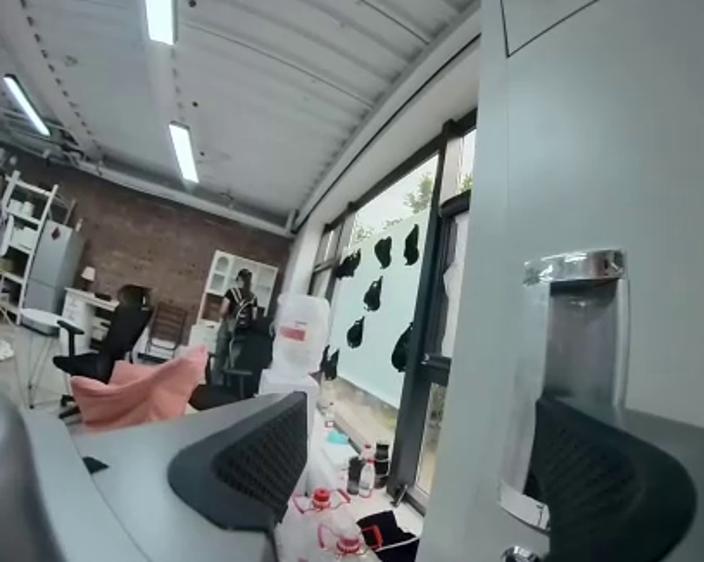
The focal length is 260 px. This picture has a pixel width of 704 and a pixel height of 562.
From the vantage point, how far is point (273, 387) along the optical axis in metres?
1.342

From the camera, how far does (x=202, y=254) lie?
3.919 metres

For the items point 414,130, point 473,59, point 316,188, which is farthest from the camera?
point 316,188

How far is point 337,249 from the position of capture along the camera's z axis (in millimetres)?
2985

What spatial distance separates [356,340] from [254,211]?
2.988 m

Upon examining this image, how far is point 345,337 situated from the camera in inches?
86.27

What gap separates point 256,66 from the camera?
1.661 m

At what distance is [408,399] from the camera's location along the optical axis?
116.4 cm

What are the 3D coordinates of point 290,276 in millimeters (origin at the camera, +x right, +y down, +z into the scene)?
(-870, -59, 3763)

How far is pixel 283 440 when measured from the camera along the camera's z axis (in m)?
0.076

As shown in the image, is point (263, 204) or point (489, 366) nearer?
point (489, 366)

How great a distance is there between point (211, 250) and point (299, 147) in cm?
232.7

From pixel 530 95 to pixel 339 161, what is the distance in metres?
2.497

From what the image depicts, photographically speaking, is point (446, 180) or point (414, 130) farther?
point (414, 130)

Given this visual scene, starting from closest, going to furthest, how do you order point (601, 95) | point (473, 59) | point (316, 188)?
1. point (601, 95)
2. point (473, 59)
3. point (316, 188)

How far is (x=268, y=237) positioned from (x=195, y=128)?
6.549 ft

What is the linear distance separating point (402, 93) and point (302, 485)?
2.438m

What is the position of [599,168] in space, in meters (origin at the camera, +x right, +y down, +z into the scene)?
(0.101, -0.048, 0.072)

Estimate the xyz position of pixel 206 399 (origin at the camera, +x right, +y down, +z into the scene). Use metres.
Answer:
(-1.109, 0.863, 1.820)

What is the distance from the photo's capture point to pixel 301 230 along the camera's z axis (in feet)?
13.123

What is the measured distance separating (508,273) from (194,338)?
161.00 inches

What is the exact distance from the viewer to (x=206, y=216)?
3951 mm
